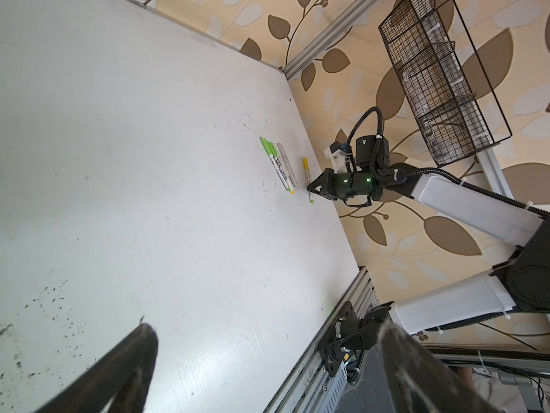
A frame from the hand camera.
distant one of point (158,126), the pale cap at (280,148) = The pale cap at (280,148).
point (418,228) distance to camera = 0.73 m.
direct distance the pale cap at (280,148)–point (272,336) = 0.43 m.
point (272,336) vs point (529,98) nearer camera = Point (272,336).
true distance point (331,344) to point (418,228) = 0.44 m.
measured depth of point (450,127) = 0.58 m.
camera-to-point (331,344) distance = 0.52 m.
point (24,350) z-depth = 0.21 m.
